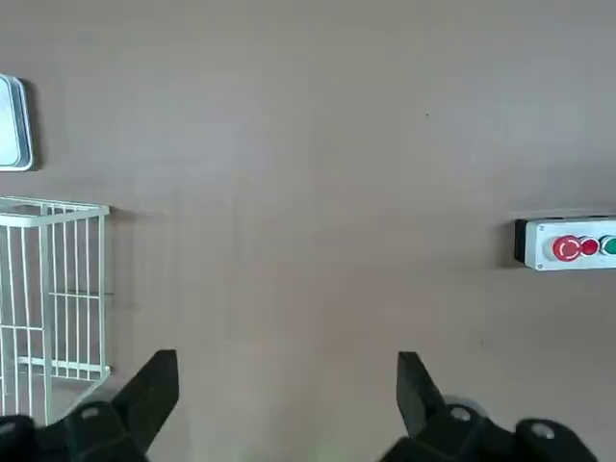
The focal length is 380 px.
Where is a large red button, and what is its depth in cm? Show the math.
Pixel: (568, 245)
Edge pixels: (552, 248), (580, 248)
Size in the image = 580 − 552 = 28 px
True size ≈ 3.9 cm
Depth = focal length × true size / size in the image = 380 × 3.9 / 28 = 52.9 cm
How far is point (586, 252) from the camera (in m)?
0.542
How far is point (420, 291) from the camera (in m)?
0.635
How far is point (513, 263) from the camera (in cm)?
62.1
